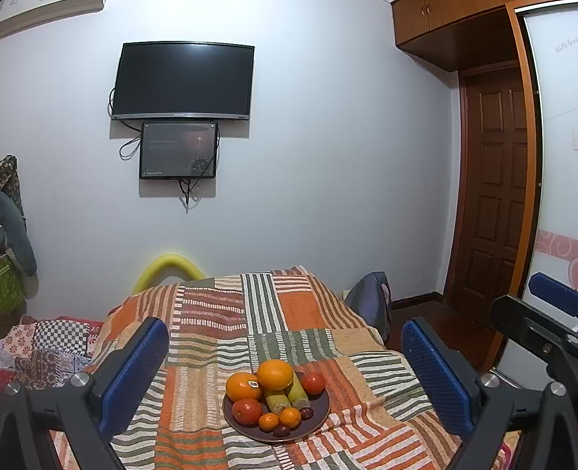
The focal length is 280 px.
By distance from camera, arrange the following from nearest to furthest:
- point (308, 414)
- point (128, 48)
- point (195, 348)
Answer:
1. point (308, 414)
2. point (195, 348)
3. point (128, 48)

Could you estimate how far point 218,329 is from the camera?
683 mm

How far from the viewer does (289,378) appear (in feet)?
1.475

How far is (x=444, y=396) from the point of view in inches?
2.95

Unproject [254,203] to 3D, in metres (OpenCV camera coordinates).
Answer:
(-0.192, -0.175, 1.558)

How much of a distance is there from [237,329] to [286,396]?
11.00 inches

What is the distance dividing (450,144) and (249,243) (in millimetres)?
1840

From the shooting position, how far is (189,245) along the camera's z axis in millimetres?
1473

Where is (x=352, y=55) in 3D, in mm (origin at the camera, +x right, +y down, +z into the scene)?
(425, -1194, 1573)

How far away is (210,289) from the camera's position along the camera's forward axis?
0.811 m

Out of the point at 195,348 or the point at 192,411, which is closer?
the point at 192,411

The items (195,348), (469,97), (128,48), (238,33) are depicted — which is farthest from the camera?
(469,97)

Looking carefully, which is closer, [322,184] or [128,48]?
[128,48]

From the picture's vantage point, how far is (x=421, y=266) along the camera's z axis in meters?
2.153

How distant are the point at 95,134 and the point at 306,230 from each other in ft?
4.391

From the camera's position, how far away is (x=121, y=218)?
131.1 centimetres

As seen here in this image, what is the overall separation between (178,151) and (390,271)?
1.656 m

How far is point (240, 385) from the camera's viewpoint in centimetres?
44.6

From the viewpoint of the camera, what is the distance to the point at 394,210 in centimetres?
192.2

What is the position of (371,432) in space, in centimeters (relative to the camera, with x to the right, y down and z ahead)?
(13.9, 33.1, 37.4)

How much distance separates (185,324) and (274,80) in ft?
4.523

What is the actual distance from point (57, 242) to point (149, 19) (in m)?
1.366
